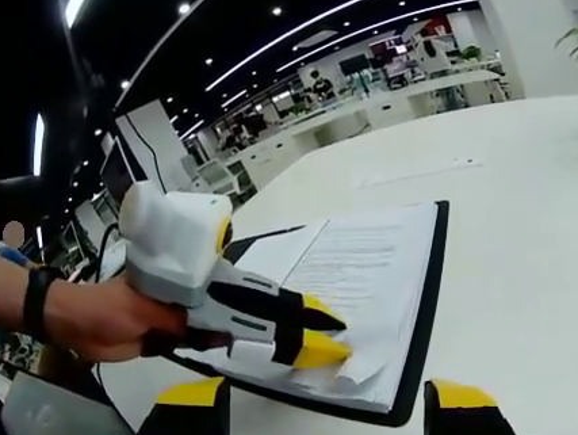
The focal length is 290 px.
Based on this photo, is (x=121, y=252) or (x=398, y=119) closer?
(x=121, y=252)

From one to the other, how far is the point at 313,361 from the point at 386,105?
7.849 feet

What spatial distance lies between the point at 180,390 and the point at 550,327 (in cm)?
24.5

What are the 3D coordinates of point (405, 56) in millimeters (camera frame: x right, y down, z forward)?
(1914, -2936, 4194)

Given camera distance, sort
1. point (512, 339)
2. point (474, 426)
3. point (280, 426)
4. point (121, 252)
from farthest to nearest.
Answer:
point (121, 252) > point (280, 426) > point (512, 339) > point (474, 426)

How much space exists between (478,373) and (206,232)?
0.213 m

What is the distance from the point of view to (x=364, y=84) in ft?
16.998

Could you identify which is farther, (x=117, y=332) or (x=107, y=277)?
(x=107, y=277)

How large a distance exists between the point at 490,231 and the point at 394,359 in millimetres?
198

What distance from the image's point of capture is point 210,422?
6.6 cm

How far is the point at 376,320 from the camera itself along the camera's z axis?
0.771 ft

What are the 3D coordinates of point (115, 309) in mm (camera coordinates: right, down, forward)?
(-131, 62, 177)

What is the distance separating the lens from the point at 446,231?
312 millimetres

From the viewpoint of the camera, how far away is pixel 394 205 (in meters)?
0.440

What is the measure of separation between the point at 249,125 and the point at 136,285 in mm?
5560

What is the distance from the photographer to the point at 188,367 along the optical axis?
32.2 cm

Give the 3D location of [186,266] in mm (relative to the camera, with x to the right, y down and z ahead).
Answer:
(-66, 29, 173)

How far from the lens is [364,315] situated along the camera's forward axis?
0.816 feet

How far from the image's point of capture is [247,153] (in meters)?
3.153

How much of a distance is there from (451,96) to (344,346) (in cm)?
472.0

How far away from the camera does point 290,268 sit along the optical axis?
1.329 ft

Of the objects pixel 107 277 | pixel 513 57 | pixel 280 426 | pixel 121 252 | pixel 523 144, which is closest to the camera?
pixel 280 426

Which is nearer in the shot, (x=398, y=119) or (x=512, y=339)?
(x=512, y=339)
